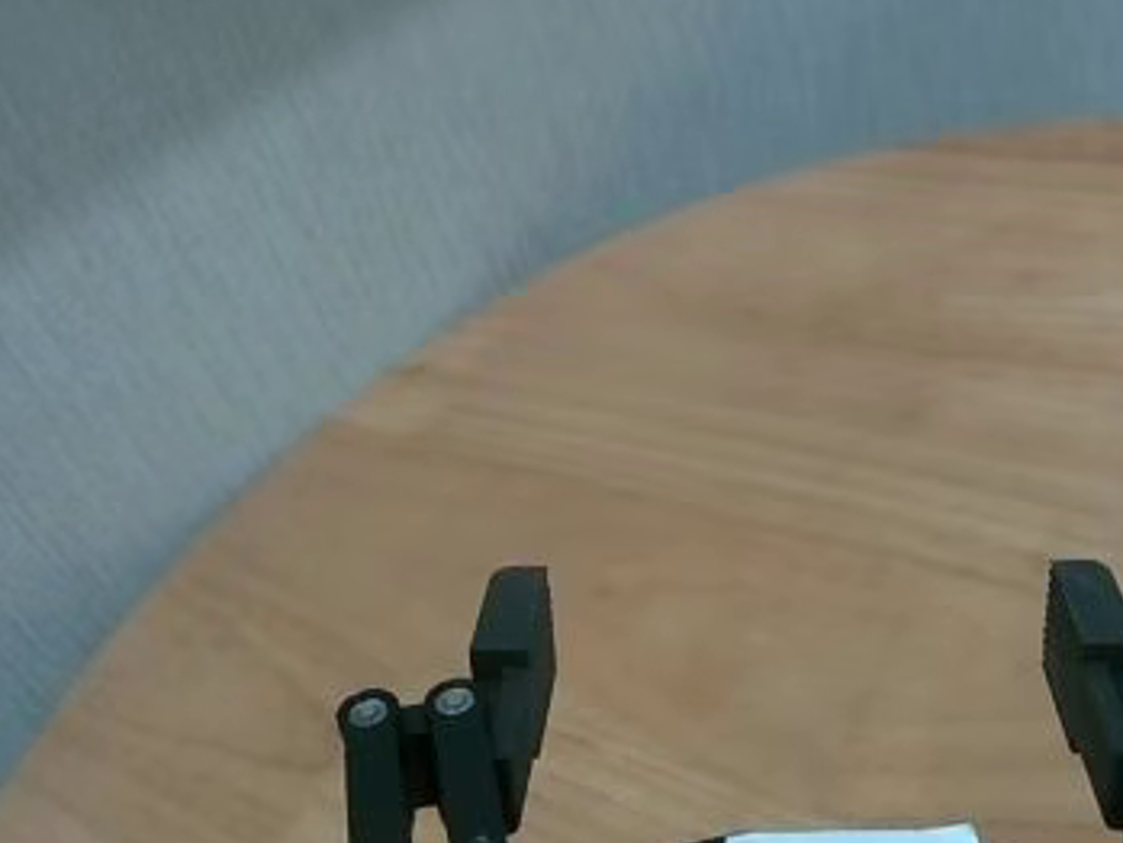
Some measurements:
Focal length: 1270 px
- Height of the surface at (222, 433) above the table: 2.1 centimeters
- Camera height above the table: 28.3 centimeters
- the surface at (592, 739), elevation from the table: 0.0 centimeters
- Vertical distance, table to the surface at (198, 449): 2.1 centimeters
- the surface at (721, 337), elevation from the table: 0.0 centimeters
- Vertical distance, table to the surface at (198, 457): 1.9 centimeters
